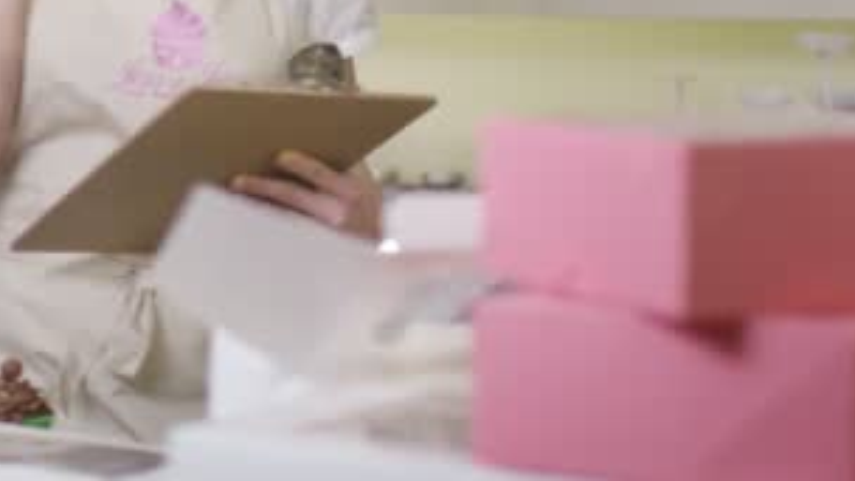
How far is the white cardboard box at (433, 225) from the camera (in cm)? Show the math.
Endpoints: (383, 221), (483, 221)
Actual size ≈ 6.0 cm
Size in pixels = 483 - 383 = 100 px
Focal length ≈ 2120 px
Depth = focal length * actual size / size in pixels = 2120 * 6.0 / 100 = 127.2 cm
